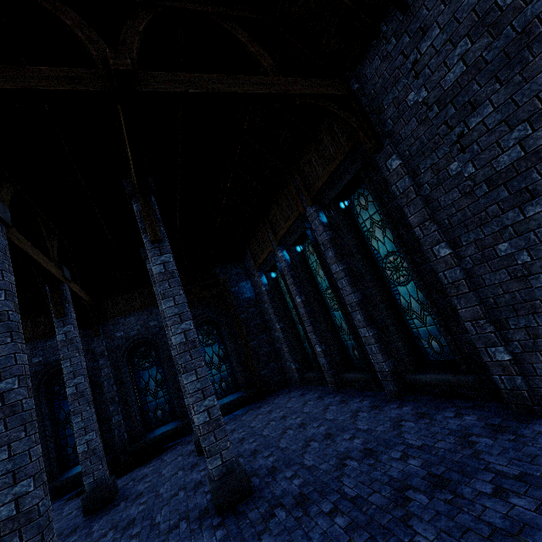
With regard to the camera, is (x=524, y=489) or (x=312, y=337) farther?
(x=312, y=337)

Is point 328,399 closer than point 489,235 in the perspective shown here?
No

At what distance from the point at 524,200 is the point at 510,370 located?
2.73m

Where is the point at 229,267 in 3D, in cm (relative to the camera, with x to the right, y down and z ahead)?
(-226, -21, 1491)

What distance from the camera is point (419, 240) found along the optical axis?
18.4ft

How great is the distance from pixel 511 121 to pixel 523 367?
3.73 m

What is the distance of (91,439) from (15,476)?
400 centimetres

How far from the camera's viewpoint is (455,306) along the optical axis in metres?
5.29

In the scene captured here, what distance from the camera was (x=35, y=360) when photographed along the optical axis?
1095 cm

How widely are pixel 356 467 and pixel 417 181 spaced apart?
5291 mm

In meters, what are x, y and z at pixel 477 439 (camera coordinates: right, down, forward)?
(3.24, 2.64, 4.26)

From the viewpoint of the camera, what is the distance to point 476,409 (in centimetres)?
509

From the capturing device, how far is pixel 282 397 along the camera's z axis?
11797 millimetres

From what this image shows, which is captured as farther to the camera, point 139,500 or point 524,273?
point 139,500

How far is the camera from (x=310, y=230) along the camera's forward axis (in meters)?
8.99

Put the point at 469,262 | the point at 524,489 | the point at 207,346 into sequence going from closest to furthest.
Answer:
the point at 524,489
the point at 469,262
the point at 207,346

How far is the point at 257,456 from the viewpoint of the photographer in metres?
6.77

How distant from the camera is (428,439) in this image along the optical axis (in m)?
4.76

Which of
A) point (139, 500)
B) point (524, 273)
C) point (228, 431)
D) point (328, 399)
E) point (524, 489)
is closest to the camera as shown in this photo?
point (524, 489)

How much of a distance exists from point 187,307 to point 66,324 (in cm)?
531

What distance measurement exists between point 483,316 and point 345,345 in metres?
5.09

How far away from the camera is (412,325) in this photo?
21.6 feet

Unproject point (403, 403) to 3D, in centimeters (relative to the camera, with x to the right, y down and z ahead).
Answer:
(320, 320, 655)
